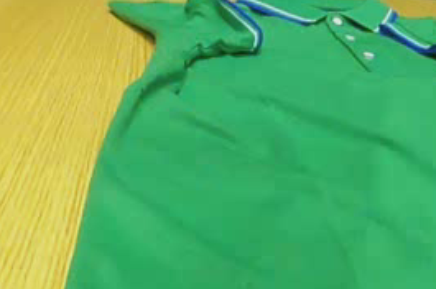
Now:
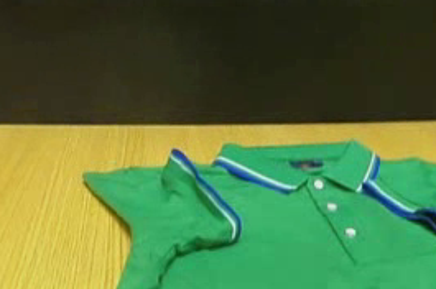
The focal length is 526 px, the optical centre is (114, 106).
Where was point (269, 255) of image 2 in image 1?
[290, 63]
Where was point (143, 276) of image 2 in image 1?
[169, 63]
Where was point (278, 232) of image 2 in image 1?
[299, 49]
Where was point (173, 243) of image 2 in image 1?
[197, 43]
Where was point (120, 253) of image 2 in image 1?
[145, 54]
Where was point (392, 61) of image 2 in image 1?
out of view
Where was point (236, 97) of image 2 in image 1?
out of view
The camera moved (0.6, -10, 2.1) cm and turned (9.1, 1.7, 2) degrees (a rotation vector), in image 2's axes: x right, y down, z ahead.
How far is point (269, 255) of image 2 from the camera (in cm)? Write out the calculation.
In image 1: (290, 63)
Lens distortion: too large to triangulate
Estimated depth: about 34.5 cm
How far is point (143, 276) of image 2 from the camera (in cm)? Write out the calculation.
In image 1: (169, 63)
Lens distortion: too large to triangulate
Estimated depth: about 31.3 cm
